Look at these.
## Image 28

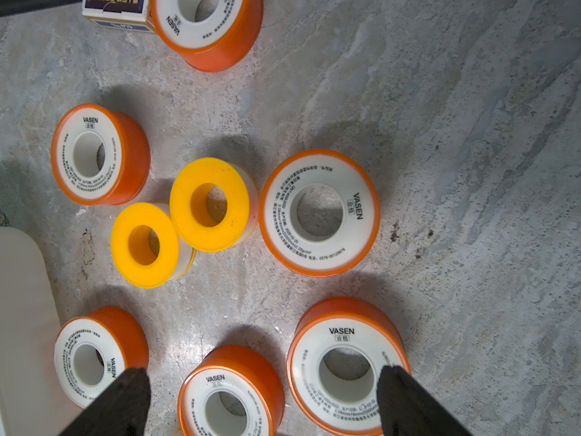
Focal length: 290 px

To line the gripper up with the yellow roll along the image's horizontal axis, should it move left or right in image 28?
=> left
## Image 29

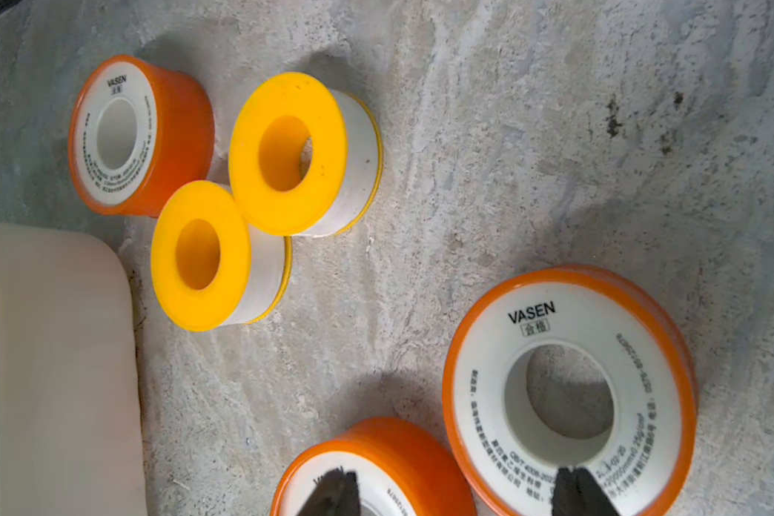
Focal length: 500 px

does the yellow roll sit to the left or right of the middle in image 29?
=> left
